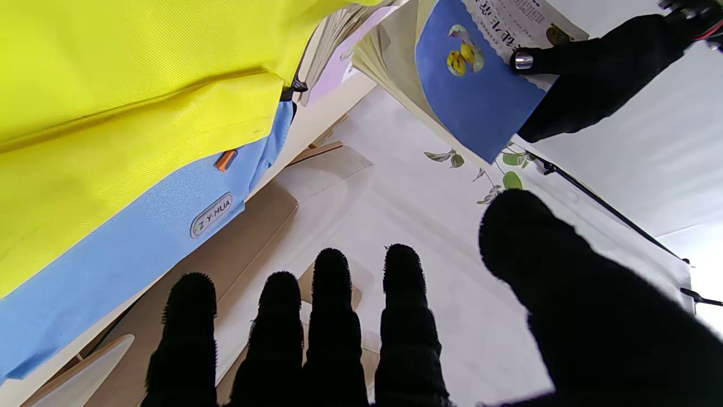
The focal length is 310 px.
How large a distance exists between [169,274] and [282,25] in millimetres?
471

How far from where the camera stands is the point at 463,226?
788 mm

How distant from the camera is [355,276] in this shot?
61.4 cm

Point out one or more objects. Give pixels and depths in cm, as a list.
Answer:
- yellow duckling [456,63]: 29.0 cm

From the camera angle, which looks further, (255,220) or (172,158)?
(255,220)

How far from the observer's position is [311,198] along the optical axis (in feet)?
2.29

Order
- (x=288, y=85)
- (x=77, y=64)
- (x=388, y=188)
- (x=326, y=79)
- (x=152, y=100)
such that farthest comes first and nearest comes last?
(x=388, y=188) → (x=326, y=79) → (x=288, y=85) → (x=152, y=100) → (x=77, y=64)

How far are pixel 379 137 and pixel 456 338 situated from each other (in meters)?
0.56

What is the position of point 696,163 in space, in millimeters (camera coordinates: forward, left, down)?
(817, -945, -107)

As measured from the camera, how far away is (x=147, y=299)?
508mm

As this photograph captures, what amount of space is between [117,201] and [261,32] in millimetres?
136

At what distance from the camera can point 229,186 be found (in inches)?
11.64

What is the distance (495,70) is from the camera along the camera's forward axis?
0.29 metres

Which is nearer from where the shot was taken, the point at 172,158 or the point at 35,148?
the point at 35,148

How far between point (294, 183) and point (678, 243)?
46.99 inches

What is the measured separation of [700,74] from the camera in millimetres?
719

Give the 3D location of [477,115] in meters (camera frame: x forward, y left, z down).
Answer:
(0.286, -0.120, -0.081)

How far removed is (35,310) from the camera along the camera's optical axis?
185mm
